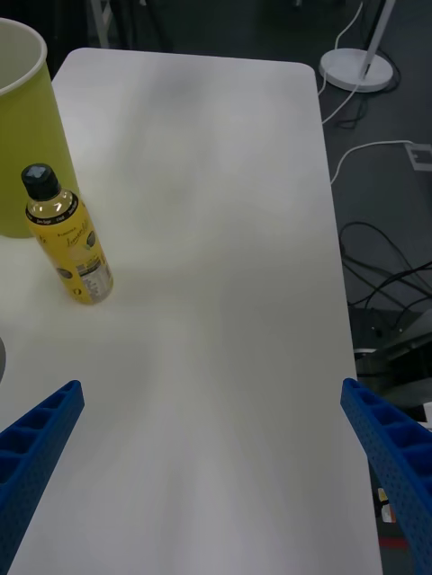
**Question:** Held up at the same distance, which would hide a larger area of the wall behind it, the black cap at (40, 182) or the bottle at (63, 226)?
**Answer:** The bottle

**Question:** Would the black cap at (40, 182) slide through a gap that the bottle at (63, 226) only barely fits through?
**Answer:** Yes

